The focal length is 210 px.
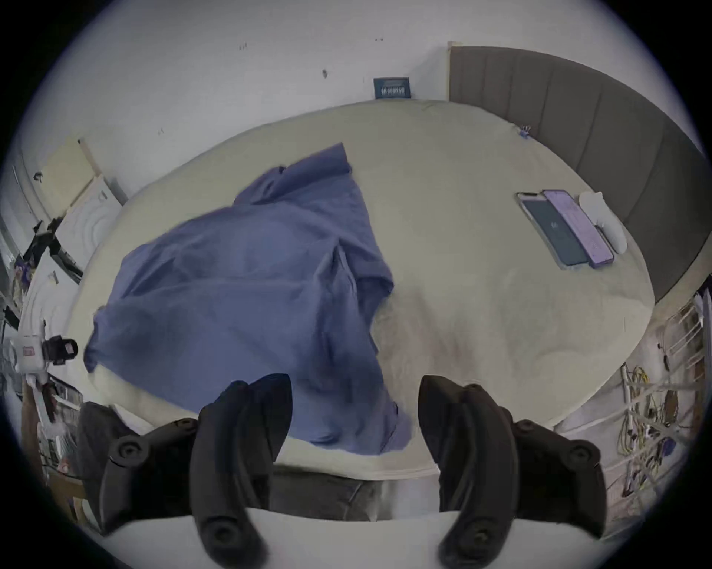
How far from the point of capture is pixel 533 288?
177mm

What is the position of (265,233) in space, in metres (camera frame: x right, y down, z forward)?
(-0.118, -0.067, 0.254)

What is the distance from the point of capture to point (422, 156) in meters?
0.326

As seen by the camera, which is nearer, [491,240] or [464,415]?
[464,415]

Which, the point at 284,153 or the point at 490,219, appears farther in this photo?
the point at 284,153

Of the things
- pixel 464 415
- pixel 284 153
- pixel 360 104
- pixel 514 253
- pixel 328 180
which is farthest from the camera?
pixel 360 104

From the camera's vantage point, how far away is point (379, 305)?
0.640 ft

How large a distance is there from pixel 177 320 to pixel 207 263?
3.47 inches

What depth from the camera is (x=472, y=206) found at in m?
0.247

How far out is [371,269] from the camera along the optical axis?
20.4 cm

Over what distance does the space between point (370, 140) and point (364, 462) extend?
1.756 ft

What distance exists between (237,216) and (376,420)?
33.2cm

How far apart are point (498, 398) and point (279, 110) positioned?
124.1cm

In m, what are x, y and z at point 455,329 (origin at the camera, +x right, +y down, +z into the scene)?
(0.090, 0.041, 0.174)

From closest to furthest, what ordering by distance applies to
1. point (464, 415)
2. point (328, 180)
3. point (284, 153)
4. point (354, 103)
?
1. point (464, 415)
2. point (328, 180)
3. point (284, 153)
4. point (354, 103)

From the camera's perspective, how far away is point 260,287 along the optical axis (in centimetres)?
21.1

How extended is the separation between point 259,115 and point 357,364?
1.188 m

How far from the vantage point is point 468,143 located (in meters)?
0.342

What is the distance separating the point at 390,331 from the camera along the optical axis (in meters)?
0.183

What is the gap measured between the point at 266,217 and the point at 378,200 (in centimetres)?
15.8

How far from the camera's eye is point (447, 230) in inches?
9.13

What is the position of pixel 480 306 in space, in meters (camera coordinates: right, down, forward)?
(0.120, 0.021, 0.180)

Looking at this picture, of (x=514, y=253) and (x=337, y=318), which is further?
(x=514, y=253)
